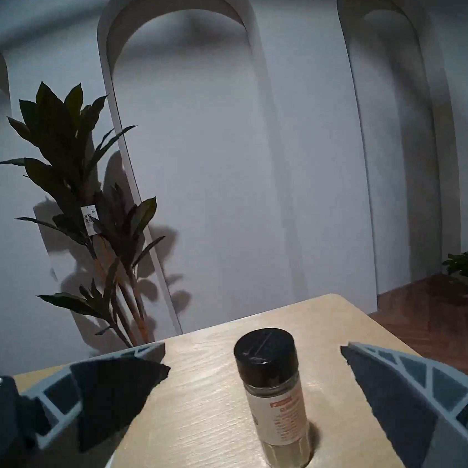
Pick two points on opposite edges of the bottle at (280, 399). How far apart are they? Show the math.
Physical span ≈ 3.8 cm
Edge pixels: (249, 407), (302, 394)
Span in pixels = sqrt((302 - 249)^2 + (407 - 394)^2) = 55 px
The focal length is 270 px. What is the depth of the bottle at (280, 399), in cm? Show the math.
Depth = focal length * physical span / span in pixels = 270 * 3.8 / 55 = 18.7 cm
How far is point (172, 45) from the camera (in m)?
1.294
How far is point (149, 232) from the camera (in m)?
1.500
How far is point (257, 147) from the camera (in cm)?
154.7
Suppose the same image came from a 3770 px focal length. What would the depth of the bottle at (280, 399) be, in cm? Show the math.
Depth = focal length * physical span / span in pixels = 3770 * 3.8 / 55 = 260.5 cm
